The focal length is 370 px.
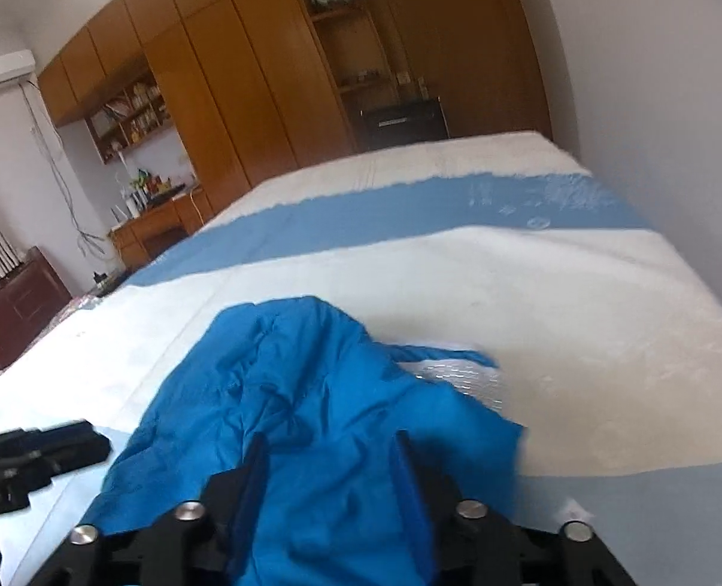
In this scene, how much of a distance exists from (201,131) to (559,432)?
8.155 ft

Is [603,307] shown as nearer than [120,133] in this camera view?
Yes

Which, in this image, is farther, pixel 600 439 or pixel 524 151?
pixel 524 151

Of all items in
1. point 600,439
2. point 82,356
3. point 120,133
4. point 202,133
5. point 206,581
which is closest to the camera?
point 206,581

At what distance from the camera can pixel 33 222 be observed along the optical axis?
1.92 meters

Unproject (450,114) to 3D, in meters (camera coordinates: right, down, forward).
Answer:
(0.646, -1.282, 2.370)

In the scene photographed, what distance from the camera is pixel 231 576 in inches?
2.23

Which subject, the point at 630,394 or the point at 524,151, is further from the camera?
the point at 524,151

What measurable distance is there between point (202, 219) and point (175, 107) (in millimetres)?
852

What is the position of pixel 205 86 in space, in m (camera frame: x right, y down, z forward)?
(-0.920, -1.334, 1.910)

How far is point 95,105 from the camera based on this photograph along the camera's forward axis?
222.3 centimetres

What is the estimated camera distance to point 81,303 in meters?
1.92

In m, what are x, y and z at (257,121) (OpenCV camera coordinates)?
(-0.600, -1.065, 2.028)

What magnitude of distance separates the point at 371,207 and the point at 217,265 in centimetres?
29.7

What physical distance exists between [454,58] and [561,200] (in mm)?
2230

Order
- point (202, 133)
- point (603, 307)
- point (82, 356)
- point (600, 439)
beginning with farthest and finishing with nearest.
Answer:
1. point (202, 133)
2. point (82, 356)
3. point (603, 307)
4. point (600, 439)

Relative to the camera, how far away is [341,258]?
50.4 cm

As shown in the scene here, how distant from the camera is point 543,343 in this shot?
268 mm

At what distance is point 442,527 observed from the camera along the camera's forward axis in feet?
0.23

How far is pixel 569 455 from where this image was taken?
7.13 inches

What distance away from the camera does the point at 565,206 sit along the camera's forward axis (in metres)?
0.49

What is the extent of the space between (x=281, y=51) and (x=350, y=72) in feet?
1.47

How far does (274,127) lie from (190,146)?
0.61 m
